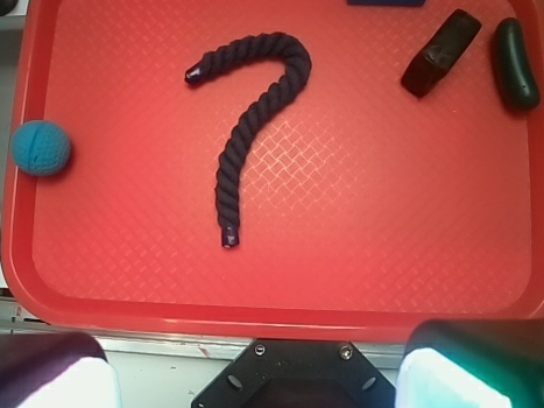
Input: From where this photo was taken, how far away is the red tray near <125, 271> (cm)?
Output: About 27.9 centimeters.
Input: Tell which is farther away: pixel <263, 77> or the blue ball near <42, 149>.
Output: The farther one is pixel <263, 77>.
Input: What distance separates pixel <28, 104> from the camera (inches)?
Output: The camera is 11.1 inches from pixel <28, 104>.
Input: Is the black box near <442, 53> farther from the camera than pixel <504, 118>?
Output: no
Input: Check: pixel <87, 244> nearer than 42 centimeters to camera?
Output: yes
